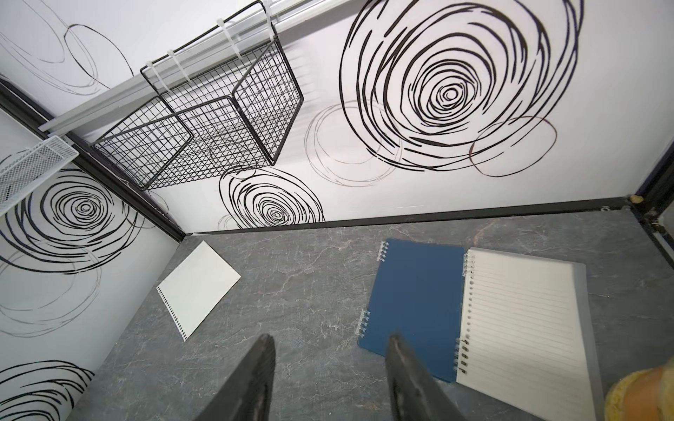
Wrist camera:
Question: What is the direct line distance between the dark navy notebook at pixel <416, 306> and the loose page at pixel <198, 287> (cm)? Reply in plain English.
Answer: Around 56.1 centimeters, point to point.

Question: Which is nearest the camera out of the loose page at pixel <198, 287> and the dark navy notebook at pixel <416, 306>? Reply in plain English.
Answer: The dark navy notebook is the nearer one.

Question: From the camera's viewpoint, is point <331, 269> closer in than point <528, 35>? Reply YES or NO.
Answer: NO.

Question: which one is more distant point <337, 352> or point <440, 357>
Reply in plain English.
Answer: Point <337, 352> is farther.

